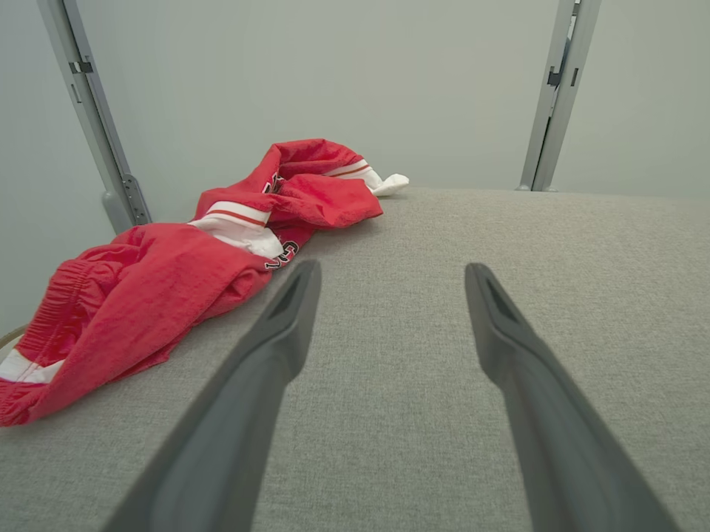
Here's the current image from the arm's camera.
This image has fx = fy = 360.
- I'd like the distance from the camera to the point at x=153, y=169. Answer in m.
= 0.918
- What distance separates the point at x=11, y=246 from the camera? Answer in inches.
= 23.8
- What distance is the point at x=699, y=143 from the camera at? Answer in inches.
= 28.4
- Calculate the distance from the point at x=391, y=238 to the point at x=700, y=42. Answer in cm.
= 80.4
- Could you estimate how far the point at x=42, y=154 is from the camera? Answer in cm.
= 65.3
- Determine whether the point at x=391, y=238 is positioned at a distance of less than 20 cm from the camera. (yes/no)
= No
